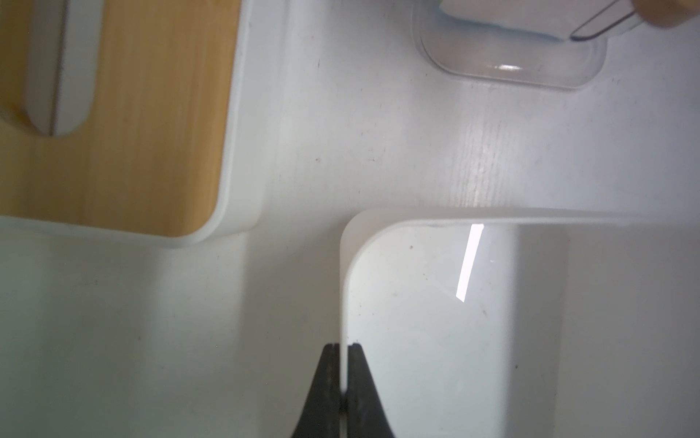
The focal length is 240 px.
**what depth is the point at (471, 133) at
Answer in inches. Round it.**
5in

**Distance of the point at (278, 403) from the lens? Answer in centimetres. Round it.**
14cm

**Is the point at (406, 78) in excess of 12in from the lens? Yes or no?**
no

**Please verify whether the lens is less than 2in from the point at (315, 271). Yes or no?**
no

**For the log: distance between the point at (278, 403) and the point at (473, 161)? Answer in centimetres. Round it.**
17cm

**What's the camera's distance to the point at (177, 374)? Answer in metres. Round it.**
0.13m

